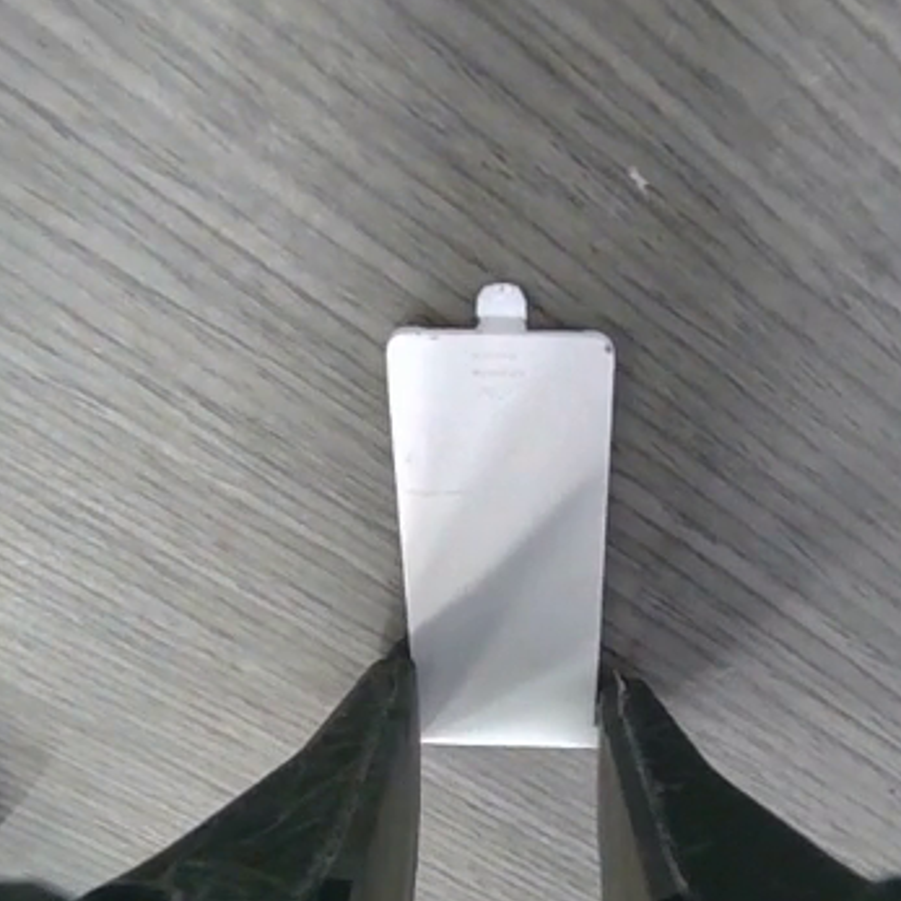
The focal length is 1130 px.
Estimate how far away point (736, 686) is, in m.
0.15
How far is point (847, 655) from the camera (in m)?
0.15
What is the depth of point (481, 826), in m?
0.17
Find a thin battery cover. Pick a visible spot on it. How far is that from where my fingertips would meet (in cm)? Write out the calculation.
Where the fingertips would meet: at (512, 687), depth ≈ 14.9 cm
Thin battery cover: at (499, 492), depth ≈ 13.0 cm
Forward = object depth - fingertip depth = 13.0 - 14.9 = -1.9 cm
Right of the fingertips ≈ -0.1 cm
Down from the fingertips ≈ -2.5 cm
Straight-line distance = √(forward² + right² + down²) = √((-1.9)² + (-0.1)² + (-2.5)²) = 3.1 cm
